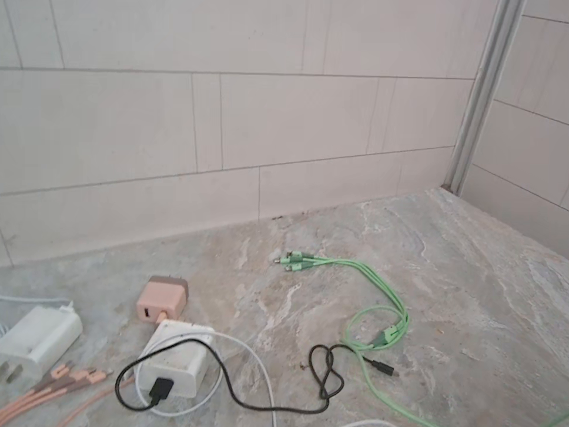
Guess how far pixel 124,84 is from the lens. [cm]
The camera is 51.4 centimeters from pixel 124,84.
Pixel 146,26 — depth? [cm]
Somewhere near 50.4 centimeters.
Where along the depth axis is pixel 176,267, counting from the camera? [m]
0.517 meters or so.
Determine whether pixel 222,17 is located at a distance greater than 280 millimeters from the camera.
yes
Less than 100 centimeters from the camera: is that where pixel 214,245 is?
yes
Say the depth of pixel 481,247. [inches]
The camera is 24.6 inches from pixel 481,247.
